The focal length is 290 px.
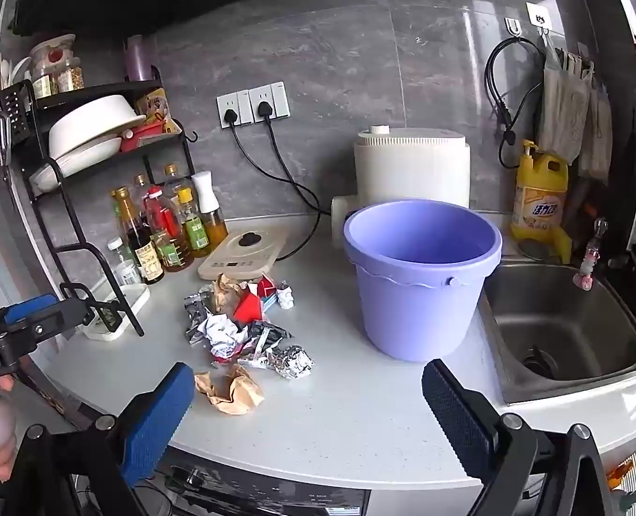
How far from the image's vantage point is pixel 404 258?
0.44 metres

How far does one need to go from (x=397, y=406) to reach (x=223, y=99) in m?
0.71

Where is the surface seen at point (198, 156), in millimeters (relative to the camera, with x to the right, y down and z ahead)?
(-316, -276, 693)

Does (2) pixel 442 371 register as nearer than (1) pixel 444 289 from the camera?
Yes

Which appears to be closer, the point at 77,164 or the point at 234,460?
the point at 234,460

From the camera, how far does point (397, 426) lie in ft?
0.90

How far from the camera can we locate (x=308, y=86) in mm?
567

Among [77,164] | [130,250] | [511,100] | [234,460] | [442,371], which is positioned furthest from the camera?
[130,250]

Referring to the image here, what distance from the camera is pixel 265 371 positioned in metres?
0.37

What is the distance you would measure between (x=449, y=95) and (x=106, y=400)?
2.882ft

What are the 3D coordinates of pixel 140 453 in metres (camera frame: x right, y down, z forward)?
(-0.050, 0.054, 0.056)

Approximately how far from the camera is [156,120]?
2.012ft

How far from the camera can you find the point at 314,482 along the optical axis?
0.24 metres

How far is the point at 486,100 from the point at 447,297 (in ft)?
1.71

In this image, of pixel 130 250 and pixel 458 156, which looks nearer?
pixel 458 156

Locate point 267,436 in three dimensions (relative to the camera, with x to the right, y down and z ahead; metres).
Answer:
(-0.057, 0.204, 0.282)

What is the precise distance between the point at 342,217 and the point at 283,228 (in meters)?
0.20

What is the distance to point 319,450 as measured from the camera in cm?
26.1

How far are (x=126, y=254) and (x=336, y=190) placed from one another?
54.1 centimetres

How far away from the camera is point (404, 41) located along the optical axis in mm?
475

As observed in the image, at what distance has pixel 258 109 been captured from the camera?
59.8cm

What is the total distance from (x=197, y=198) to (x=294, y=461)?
0.63 meters

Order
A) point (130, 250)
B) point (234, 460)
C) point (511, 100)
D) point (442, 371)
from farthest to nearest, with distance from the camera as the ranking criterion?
point (130, 250), point (511, 100), point (234, 460), point (442, 371)
